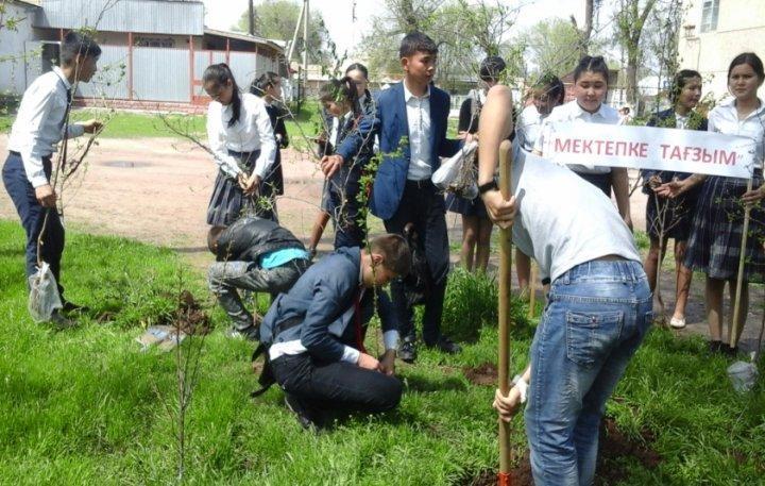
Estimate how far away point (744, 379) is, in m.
4.355
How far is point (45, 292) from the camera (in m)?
4.789
